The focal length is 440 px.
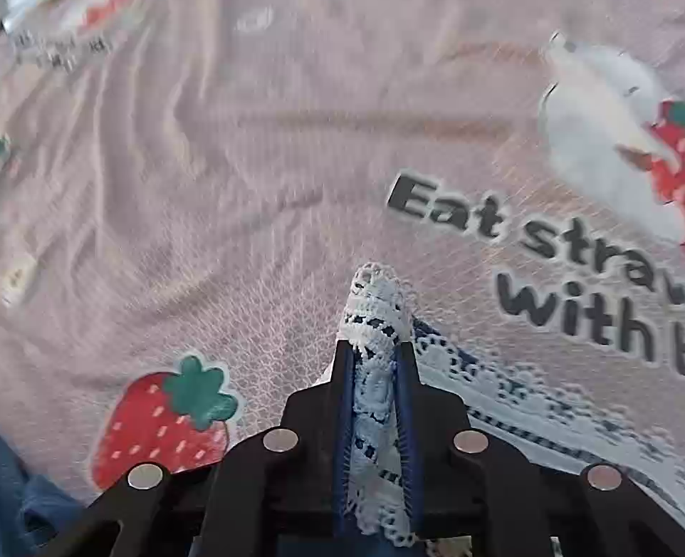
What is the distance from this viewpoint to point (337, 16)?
10.80 inches

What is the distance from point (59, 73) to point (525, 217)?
419mm

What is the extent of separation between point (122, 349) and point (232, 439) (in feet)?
0.233

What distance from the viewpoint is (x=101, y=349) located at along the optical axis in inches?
7.27

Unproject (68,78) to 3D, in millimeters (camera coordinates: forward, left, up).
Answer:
(311, 255, 175)

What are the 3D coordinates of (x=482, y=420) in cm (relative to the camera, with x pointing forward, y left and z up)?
(13.9, -4.7, -4.9)

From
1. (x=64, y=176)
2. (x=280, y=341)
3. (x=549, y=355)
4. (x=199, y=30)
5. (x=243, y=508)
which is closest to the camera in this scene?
(x=243, y=508)

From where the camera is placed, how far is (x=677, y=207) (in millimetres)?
160

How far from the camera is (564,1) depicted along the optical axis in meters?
0.241

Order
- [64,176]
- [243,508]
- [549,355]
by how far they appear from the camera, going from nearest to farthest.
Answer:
[243,508], [549,355], [64,176]

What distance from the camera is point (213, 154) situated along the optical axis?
227 mm

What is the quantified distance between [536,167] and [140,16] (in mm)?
392

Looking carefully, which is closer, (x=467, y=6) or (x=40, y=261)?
(x=40, y=261)

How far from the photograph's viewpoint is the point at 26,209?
242mm

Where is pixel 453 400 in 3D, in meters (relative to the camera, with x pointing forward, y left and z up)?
(0.095, -0.025, -0.028)

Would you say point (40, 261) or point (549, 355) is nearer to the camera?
point (549, 355)

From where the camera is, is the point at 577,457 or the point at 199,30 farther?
the point at 199,30

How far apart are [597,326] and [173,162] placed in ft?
0.748

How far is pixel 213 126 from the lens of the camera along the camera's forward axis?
0.783 feet

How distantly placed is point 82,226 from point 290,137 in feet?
0.438

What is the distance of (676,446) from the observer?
0.117m

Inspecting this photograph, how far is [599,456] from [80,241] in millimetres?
269

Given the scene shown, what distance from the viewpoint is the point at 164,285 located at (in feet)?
0.636
